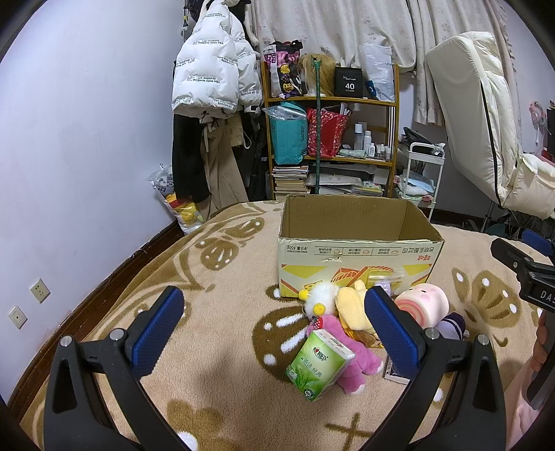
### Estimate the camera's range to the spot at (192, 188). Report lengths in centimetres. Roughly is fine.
~105 centimetres.

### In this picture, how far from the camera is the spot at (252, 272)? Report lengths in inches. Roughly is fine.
~15 inches.

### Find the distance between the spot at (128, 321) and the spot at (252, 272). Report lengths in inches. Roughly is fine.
~10 inches.

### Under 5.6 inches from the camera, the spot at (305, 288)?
Nope.

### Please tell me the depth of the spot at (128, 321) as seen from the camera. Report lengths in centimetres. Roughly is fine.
~29 centimetres.

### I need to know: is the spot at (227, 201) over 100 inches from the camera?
Nope.

